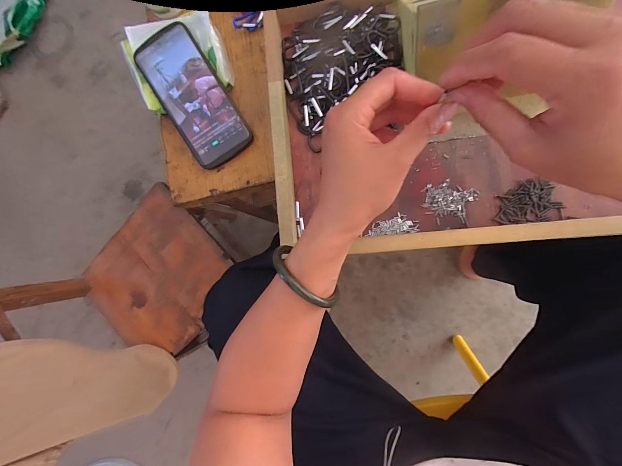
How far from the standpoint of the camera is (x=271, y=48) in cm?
32.0

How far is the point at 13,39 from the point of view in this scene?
1.037 m

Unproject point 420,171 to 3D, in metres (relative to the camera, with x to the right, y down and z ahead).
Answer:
(0.120, -0.068, 0.310)

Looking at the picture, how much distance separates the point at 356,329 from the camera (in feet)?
2.529

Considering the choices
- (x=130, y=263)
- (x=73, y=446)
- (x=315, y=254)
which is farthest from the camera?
(x=73, y=446)

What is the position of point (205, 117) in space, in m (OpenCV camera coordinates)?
(-0.132, -0.144, 0.352)

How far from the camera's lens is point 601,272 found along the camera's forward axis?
12.19 inches

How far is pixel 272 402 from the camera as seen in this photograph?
25.2cm

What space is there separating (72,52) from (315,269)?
1531 mm

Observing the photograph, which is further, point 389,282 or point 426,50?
point 389,282

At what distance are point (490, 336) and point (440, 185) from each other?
0.655 m

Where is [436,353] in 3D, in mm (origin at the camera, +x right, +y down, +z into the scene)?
(342, 328, 769)

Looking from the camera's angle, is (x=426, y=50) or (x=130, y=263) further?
(x=130, y=263)

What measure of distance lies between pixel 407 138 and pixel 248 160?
22.2 centimetres

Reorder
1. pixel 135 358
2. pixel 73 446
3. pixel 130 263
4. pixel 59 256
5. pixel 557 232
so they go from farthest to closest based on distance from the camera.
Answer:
pixel 73 446, pixel 59 256, pixel 130 263, pixel 135 358, pixel 557 232

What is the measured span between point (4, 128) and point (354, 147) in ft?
4.824

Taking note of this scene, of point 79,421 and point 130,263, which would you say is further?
point 130,263

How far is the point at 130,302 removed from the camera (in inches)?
23.27

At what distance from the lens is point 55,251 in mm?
953

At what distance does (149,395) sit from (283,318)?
46.5 cm

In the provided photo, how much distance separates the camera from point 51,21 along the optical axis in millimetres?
1122

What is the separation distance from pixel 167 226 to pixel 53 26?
47.38 inches

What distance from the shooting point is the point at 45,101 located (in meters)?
1.047
